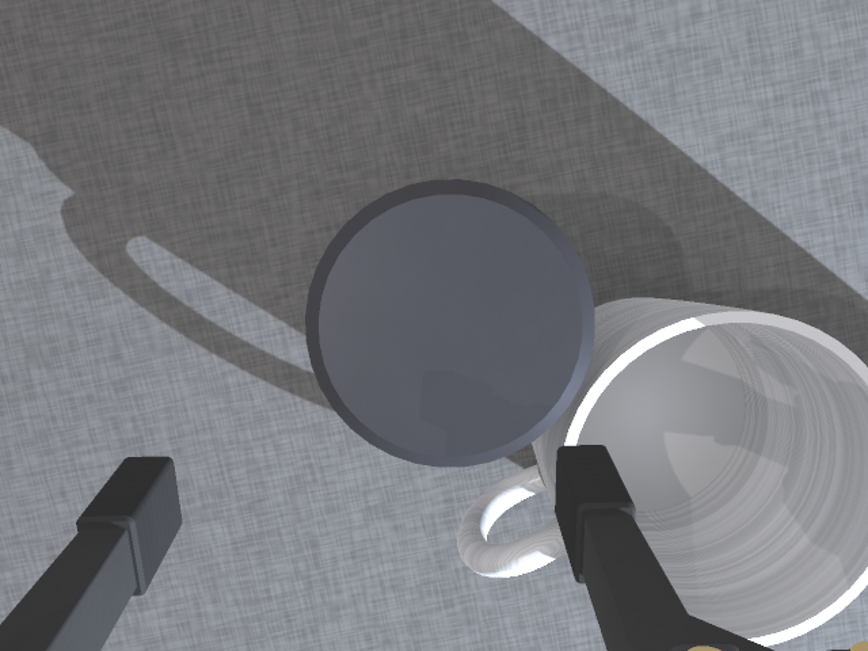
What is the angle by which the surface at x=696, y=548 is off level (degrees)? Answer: 88
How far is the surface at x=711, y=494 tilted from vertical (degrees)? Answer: 3
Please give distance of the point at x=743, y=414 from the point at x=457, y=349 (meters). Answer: 0.164
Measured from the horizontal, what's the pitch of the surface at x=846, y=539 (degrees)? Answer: 89
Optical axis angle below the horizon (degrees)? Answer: 84
